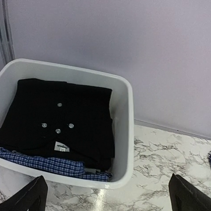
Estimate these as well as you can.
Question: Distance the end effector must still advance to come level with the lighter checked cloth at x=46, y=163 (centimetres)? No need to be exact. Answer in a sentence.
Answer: Moving straight along its axis, the tool tip reaches the level of the lighter checked cloth at x=46, y=163 after 11 cm.

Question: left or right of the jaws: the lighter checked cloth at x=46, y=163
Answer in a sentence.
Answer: Horizontally, the lighter checked cloth at x=46, y=163 is offset from the gripper to the left.

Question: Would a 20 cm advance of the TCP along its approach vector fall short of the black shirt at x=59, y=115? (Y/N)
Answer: Y

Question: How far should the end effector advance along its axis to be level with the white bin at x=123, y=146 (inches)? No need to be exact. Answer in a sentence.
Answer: The axial distance from the jaws to the white bin at x=123, y=146 is 7 in.

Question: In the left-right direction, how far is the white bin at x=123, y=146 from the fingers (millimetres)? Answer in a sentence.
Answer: Compared with the fingertips, the white bin at x=123, y=146 sits off to the side by 33 mm to the right.

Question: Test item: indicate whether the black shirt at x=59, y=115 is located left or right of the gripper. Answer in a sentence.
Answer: Relative to my fingers, the black shirt at x=59, y=115 is on my left.

